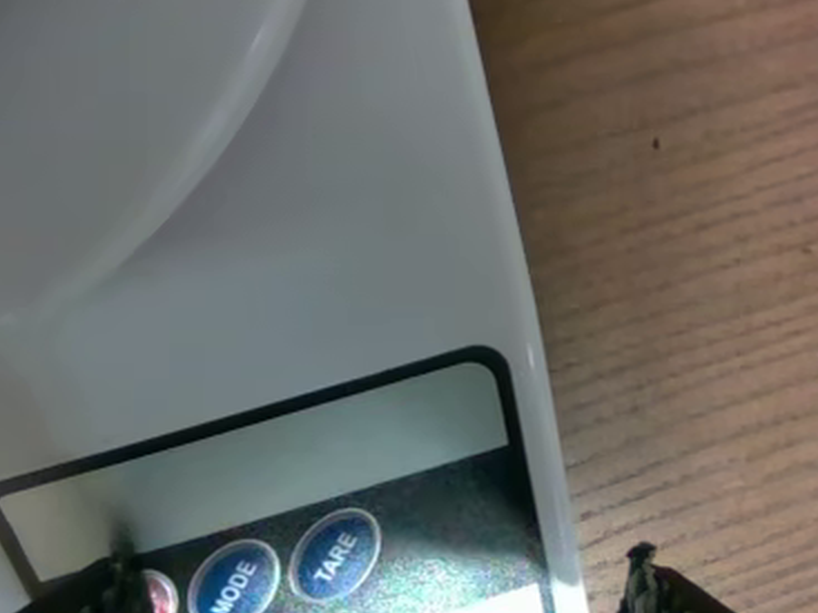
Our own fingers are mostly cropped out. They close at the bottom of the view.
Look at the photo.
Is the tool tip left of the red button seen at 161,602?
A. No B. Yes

A

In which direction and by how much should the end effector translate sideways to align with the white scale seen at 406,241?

0.3 centimetres to the right.

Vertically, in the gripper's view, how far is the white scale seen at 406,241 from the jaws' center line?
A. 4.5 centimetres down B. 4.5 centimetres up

B

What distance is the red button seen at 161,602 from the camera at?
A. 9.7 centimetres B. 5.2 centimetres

A

